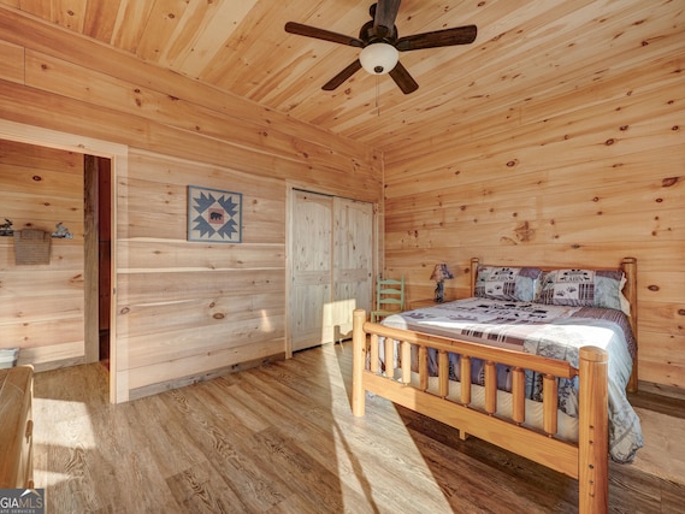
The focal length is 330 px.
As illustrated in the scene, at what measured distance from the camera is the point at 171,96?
9.17 ft

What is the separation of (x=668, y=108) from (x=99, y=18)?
4218mm

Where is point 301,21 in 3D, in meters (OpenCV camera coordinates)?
(-0.27, -1.58, 2.22)

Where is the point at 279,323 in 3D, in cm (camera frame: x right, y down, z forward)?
(-65, 69, 348)

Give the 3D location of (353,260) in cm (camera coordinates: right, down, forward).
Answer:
(15, 5, 432)

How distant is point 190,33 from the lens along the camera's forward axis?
235 cm

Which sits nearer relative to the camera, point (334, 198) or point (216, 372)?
point (216, 372)

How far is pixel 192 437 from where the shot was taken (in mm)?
2045

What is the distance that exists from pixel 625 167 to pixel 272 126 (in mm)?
3257

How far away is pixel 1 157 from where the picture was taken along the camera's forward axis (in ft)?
9.83

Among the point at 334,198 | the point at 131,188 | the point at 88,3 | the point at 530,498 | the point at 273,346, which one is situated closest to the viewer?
the point at 530,498

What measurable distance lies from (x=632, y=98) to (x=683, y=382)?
7.60 ft

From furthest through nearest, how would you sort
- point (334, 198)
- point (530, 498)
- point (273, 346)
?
point (334, 198) > point (273, 346) > point (530, 498)

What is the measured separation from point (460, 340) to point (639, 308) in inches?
76.5

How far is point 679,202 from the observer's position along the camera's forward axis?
2499 mm

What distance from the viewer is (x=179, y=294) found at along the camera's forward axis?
9.30 feet

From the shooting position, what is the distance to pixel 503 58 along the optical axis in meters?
2.56

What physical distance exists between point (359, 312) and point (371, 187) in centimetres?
271

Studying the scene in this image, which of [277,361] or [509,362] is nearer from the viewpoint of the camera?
[509,362]

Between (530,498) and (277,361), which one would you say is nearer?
(530,498)

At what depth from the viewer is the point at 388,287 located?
4.56 m

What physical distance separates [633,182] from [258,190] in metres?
3.33

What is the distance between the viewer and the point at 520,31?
7.40 feet
